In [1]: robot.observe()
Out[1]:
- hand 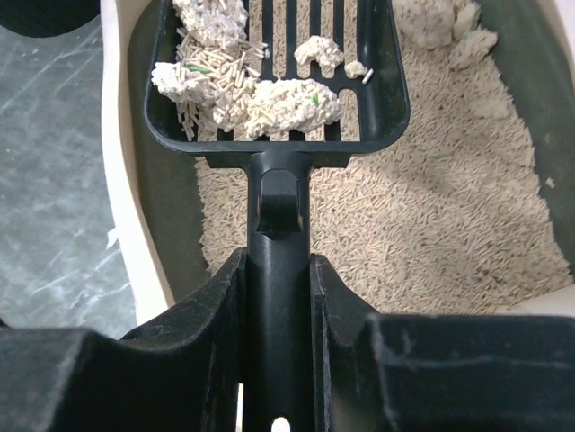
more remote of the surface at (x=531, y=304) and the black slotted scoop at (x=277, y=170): surface at (x=531, y=304)
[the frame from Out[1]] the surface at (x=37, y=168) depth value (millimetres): 360
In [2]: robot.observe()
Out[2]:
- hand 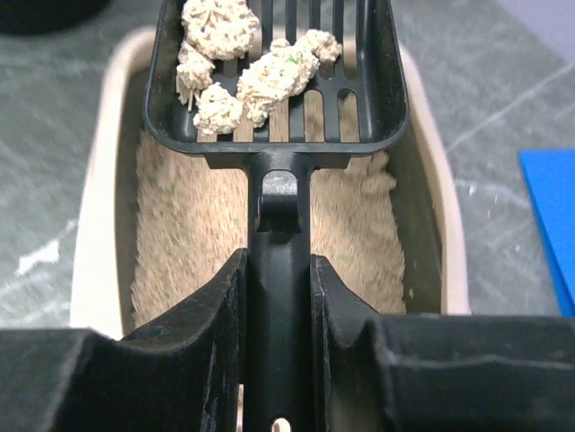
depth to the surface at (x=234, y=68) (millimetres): 179
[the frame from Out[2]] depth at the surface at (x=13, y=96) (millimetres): 352
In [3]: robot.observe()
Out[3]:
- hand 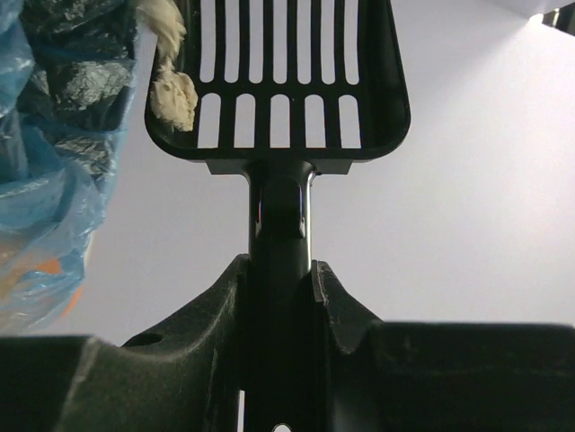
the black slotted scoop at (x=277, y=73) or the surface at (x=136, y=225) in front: black slotted scoop at (x=277, y=73)
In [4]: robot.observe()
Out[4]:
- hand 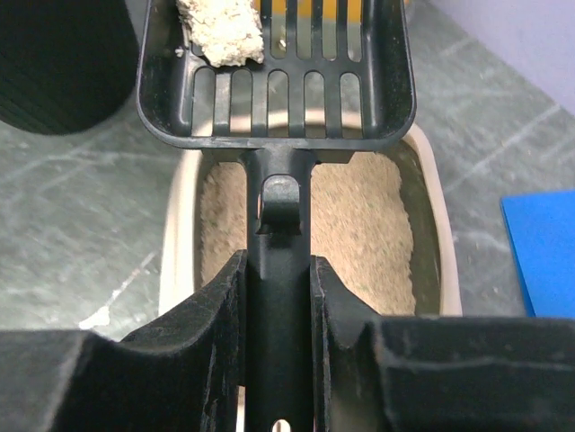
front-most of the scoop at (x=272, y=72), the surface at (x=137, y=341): surface at (x=137, y=341)
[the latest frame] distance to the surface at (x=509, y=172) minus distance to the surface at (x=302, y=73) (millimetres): 323
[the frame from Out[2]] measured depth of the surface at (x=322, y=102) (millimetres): 173
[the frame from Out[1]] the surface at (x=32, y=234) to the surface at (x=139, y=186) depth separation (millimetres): 131
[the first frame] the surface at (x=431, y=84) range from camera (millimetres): 268
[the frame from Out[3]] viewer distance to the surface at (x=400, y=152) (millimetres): 638
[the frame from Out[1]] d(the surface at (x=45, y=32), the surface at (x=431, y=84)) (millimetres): 363
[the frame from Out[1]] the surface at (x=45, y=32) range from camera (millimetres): 381
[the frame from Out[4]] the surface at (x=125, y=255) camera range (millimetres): 429
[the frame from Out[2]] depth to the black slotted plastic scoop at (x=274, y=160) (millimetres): 141
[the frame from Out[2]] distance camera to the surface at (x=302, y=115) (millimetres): 169
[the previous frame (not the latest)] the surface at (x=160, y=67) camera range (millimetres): 158
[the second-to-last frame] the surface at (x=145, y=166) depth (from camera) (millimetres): 535
